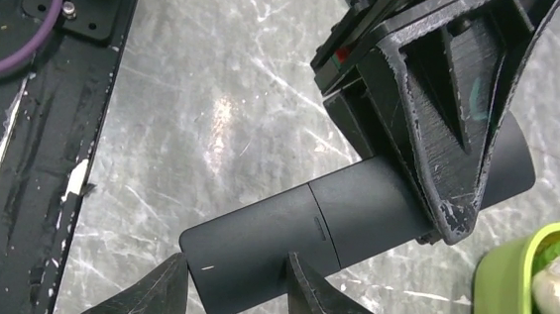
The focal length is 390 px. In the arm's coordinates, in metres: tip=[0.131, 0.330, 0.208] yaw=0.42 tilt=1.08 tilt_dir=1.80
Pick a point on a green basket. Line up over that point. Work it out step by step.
Green basket: pixel (504, 301)
Spot straight below the gripper: (236, 263)
Gap right in the image ≈ 0.331 m
Gap up in the image ≈ -0.025 m
Image right, in the arm's axes = (cos(yaw), sin(yaw)) = (cos(0.42), sin(0.42)) = (0.913, 0.408)
Image up, in the arm's axes = (-sin(yaw), cos(yaw)) = (-0.408, 0.913)
Move = gap right × image right + gap up × image up = 0.331 × (0.913, 0.408) + (-0.025) × (-0.408, 0.913) = (0.312, 0.112) m
New position = tip + move = (0.131, 0.330) + (0.312, 0.112) = (0.443, 0.442) m
Distance to move = √(0.312² + 0.112²) = 0.331 m
Lined up before the move (within 0.02 m)? 0.331 ≥ 0.02, so no
